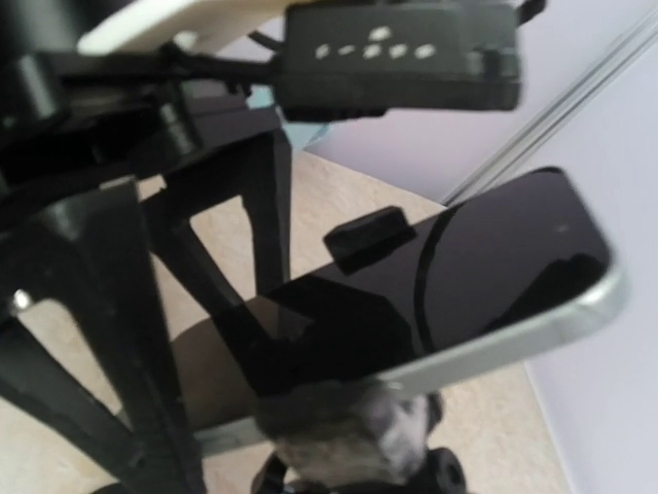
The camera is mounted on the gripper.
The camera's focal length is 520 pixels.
point (108, 411) range from camera = 12 cm
measured depth of the phone near (463, 278) = 11 cm
how much farther point (260, 364) is than point (372, 416) = 3 cm
d(the phone near (463, 278), point (325, 349)) = 3 cm
